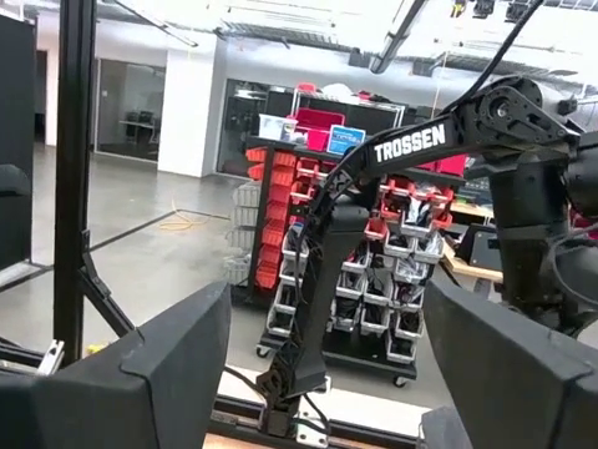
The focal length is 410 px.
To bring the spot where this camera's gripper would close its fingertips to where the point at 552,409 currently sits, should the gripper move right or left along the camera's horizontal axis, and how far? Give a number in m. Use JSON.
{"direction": "right", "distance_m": 0.032}

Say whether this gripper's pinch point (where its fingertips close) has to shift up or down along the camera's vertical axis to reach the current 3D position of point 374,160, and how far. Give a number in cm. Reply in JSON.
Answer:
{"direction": "up", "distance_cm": 9.3}

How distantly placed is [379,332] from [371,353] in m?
0.134

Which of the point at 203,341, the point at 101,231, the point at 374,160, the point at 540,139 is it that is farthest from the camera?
the point at 101,231

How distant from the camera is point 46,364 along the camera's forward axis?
0.613 meters

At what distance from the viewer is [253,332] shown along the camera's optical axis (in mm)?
2556

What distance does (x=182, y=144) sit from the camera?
600.0 cm

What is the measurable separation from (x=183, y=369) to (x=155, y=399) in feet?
0.036

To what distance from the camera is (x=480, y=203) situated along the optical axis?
453.2cm

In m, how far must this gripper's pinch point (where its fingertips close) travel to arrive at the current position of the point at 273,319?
2.351

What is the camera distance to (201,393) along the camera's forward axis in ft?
0.264

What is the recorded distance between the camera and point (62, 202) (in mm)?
575

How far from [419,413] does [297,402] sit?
0.890 ft

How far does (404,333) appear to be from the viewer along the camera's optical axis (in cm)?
228.1

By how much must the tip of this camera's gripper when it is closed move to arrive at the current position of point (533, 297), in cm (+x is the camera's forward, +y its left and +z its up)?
(23.4, -19.2, -4.2)

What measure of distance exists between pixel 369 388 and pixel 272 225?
1195 millimetres

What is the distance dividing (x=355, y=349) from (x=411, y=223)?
80.5 centimetres

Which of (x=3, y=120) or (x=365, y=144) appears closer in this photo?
(x=365, y=144)

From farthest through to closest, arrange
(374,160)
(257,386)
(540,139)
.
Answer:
(257,386) → (374,160) → (540,139)

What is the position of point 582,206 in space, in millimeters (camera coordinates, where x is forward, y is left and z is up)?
(311, -216, 14)

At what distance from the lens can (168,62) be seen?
18.822 feet

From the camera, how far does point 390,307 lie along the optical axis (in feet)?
7.444

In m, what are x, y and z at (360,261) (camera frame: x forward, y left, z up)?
(2.309, -0.351, -0.210)

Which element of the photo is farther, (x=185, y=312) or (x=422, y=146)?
(x=422, y=146)

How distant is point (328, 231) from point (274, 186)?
2218mm

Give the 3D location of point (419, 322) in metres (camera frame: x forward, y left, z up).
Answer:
(2.304, -0.684, -0.558)
